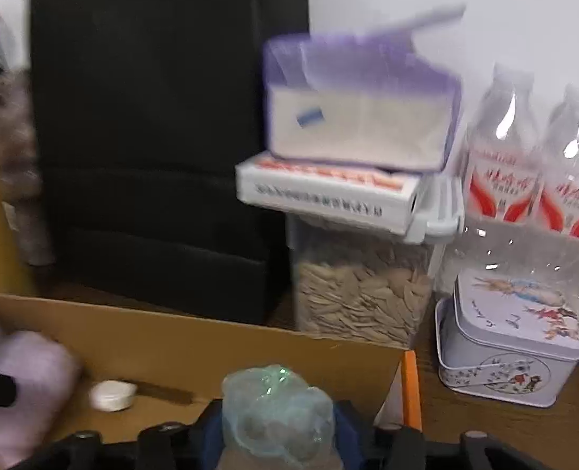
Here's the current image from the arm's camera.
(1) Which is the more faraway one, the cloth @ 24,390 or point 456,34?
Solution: point 456,34
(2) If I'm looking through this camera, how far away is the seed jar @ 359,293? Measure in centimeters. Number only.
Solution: 26.0
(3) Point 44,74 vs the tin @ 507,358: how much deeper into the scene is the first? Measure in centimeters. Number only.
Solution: 6.1
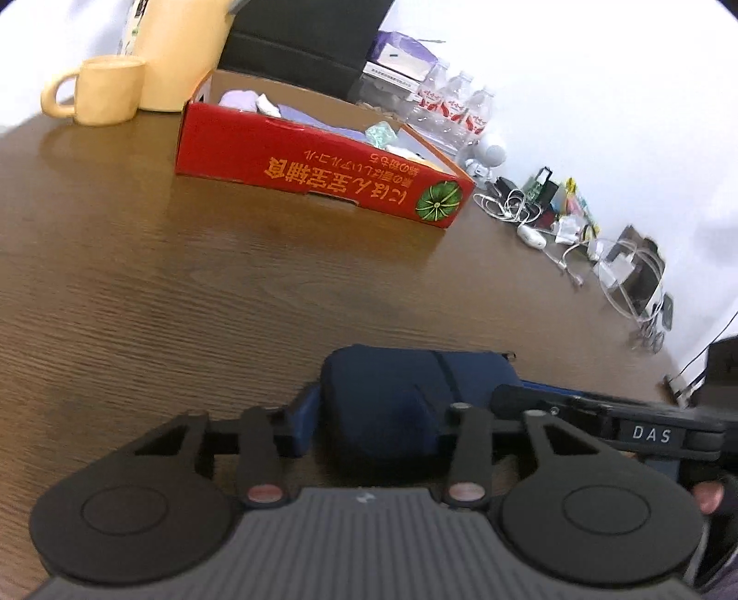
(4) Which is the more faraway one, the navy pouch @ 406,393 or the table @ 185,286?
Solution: table
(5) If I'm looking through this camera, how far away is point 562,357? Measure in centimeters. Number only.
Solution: 31.6
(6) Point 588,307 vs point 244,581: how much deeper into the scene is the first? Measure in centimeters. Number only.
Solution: 44.9
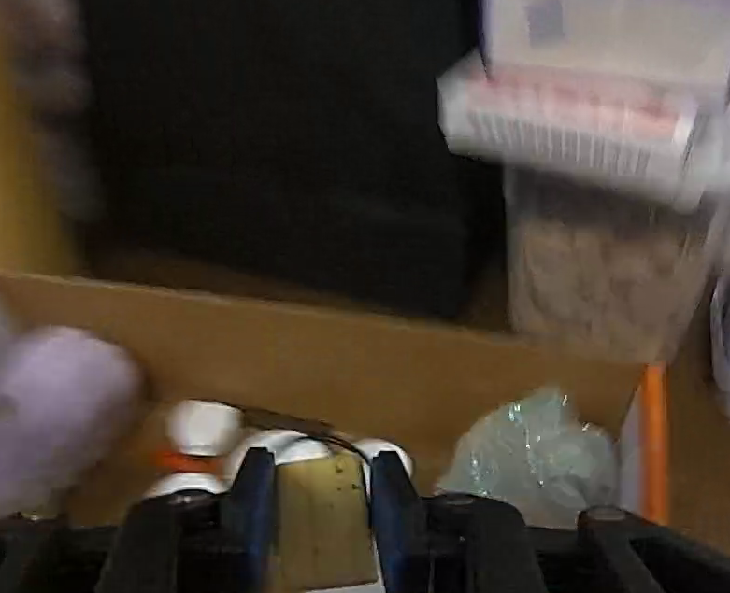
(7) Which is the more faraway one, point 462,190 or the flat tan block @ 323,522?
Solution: point 462,190
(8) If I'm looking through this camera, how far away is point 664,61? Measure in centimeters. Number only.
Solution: 22.6
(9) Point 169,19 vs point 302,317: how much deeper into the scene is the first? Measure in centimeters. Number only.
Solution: 6.5
